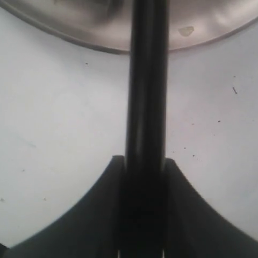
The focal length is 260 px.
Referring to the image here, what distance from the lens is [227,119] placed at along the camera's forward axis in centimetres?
21.0

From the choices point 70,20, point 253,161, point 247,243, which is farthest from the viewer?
point 253,161

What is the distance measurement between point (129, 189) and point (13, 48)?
0.406ft

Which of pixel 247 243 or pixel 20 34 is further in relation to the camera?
pixel 20 34

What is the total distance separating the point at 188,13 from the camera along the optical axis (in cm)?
16.6

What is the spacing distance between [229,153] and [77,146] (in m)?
0.13

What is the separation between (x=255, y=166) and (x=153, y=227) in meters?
0.17

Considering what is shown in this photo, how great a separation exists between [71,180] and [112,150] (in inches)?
1.61

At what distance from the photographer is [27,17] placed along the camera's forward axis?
0.487ft

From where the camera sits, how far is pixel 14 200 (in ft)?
0.72

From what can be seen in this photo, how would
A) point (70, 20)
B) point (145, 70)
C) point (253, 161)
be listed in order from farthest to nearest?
point (253, 161) → point (70, 20) → point (145, 70)

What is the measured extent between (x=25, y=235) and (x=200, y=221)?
20.4cm

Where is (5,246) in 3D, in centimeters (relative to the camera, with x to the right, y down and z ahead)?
(-10.4, 9.9, 23.7)

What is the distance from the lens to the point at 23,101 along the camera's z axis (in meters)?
0.19

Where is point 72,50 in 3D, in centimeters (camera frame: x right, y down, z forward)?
(-3.7, -5.2, 17.6)

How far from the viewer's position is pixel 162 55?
106 millimetres

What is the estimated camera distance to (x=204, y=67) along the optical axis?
0.19 meters

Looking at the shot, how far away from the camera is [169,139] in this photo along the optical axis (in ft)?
0.70

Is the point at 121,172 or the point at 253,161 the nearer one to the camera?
the point at 121,172

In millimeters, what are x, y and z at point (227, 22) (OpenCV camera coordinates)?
(66, -72, 173)

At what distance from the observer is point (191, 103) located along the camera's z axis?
0.659 feet

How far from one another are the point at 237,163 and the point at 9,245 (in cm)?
20.7
